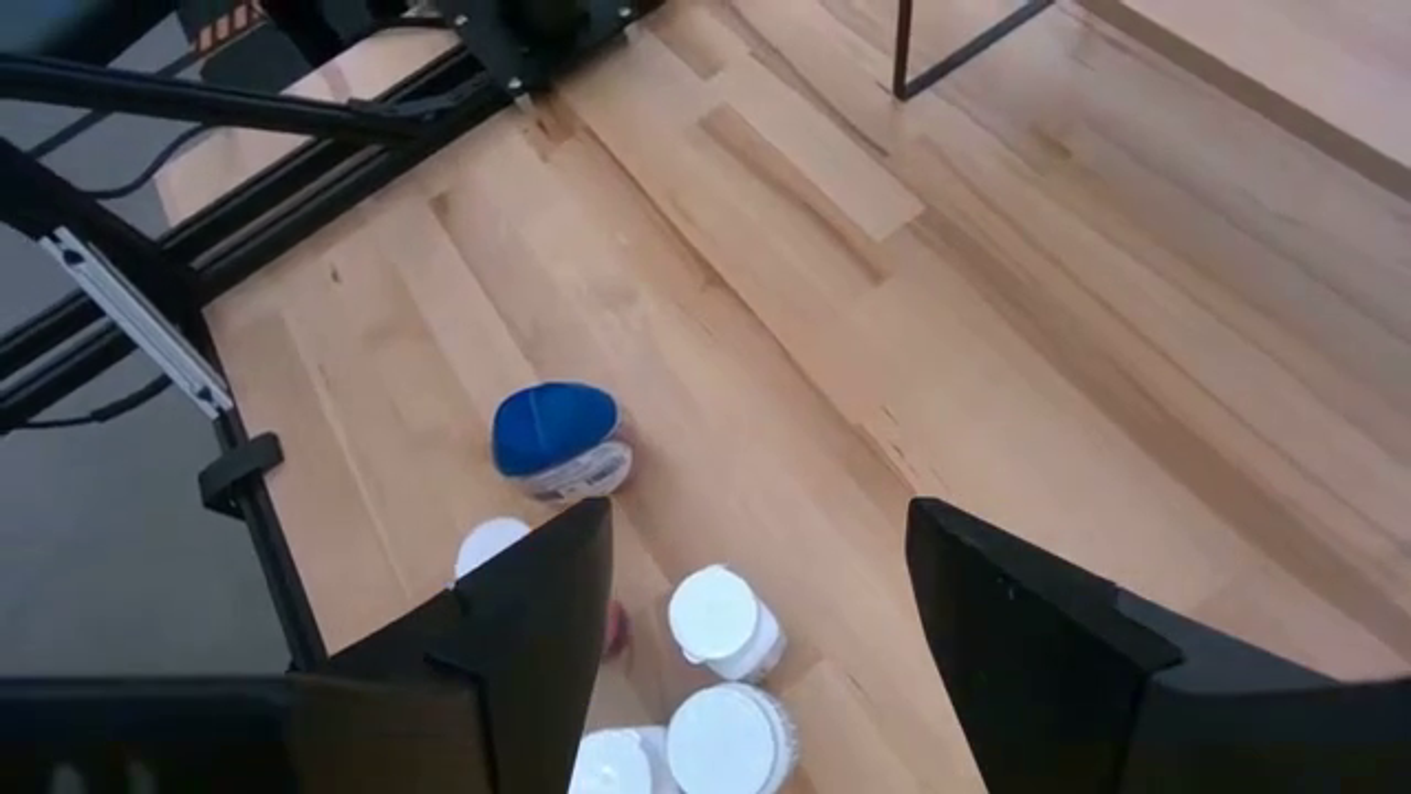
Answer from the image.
The white cap at (713,614) has a width of 1.5 inches.
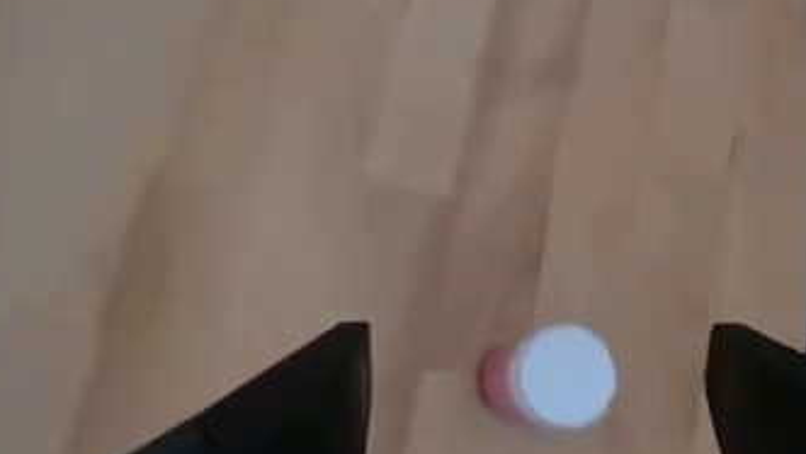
The white round cap has a width of 1.6 inches.
